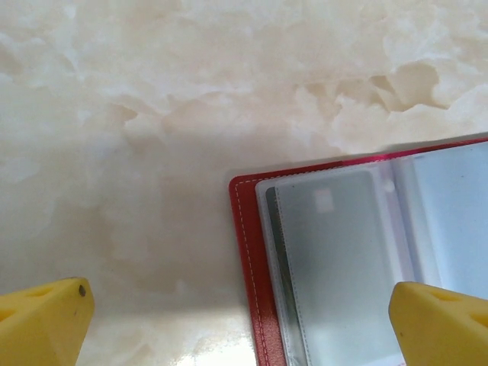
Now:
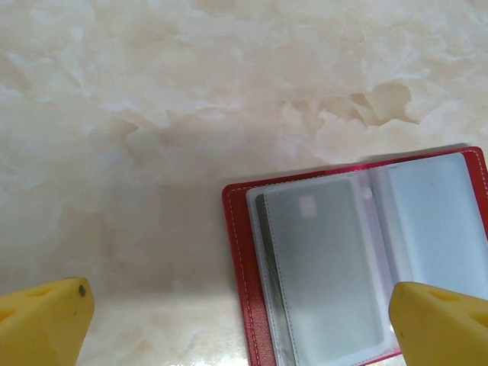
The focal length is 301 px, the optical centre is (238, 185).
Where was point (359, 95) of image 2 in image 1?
[381, 78]
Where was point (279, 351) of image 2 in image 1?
[291, 358]
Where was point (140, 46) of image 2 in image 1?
[139, 25]
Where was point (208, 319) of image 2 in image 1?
[214, 323]
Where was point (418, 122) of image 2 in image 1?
[446, 107]
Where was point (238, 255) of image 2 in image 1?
[246, 254]
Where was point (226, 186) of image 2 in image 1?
[234, 178]
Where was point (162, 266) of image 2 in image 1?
[164, 265]
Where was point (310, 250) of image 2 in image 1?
[326, 249]
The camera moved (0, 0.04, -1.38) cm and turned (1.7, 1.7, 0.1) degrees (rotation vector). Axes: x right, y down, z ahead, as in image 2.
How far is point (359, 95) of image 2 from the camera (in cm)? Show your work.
Match in image 1: (381, 78)
Lens distortion: small
Without the rotation = (381, 78) rotated by (-1.7, -1.7, -0.1) degrees = (369, 89)
Parallax in x = 369 − 359 = 10 px
Pixels from centre = 369 − 238 = 131 px
Depth = (focal length × move right − pixels from centre × move ahead) ÷ parallax = (301 × 0 − 131 × (-1.38)) ÷ 10 = (0 − (-180.78)) ÷ 10 = 180.78 ÷ 10 = 18.1 cm
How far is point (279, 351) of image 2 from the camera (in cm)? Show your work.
Match in image 1: (291, 358)
Lens distortion: small
Without the rotation = (291, 358) rotated by (-1.7, -1.7, -0.1) degrees = (283, 369)
Parallax in y = 369 − 351 = 18 px
Pixels from centre = 369 − 185 = 184 px
Depth = (focal length × move down − pixels from centre × move ahead) ÷ parallax = (301 × 0.04 − 184 × (-1.38)) ÷ 18 = (12.04 − (-253.92)) ÷ 18 = 265.96 ÷ 18 = 14.8 cm
